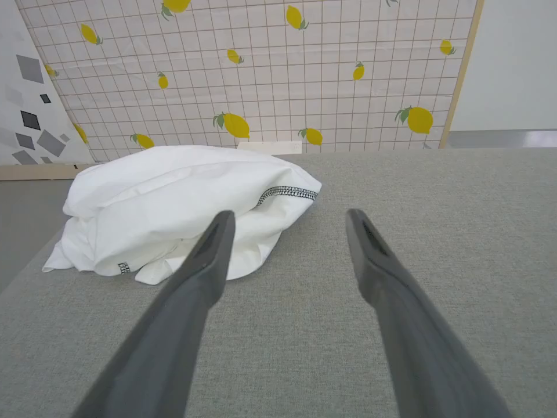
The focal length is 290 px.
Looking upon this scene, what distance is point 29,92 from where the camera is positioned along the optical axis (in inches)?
35.88

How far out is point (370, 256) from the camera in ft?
0.289

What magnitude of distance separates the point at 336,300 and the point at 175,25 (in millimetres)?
855

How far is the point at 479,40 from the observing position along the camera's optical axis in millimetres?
861

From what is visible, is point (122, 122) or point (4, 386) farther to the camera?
point (122, 122)

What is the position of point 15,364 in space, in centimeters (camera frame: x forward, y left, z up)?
(22.7, 21.6, -12.9)

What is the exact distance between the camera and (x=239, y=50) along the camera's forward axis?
0.797m

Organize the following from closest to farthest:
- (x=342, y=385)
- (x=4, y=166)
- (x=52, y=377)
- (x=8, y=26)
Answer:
1. (x=342, y=385)
2. (x=52, y=377)
3. (x=8, y=26)
4. (x=4, y=166)

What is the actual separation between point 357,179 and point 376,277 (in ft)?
1.002

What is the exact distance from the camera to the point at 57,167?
1116mm

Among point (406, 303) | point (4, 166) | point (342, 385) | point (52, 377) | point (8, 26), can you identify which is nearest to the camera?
point (406, 303)

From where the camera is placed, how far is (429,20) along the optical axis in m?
0.713

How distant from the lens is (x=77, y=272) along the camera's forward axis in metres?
0.300

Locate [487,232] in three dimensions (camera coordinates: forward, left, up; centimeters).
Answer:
(27.9, -20.8, -2.3)

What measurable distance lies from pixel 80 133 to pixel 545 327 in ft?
4.178

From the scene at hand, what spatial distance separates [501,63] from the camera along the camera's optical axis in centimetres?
90.0

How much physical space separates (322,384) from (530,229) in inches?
10.05

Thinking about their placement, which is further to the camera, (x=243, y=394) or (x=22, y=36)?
(x=22, y=36)

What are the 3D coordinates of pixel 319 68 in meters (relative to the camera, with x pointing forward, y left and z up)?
(0.811, -0.119, 0.412)

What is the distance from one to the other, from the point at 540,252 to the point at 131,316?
0.374m

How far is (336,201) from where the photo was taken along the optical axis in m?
0.339

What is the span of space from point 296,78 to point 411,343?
34.67 inches

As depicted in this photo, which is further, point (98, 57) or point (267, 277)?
point (98, 57)
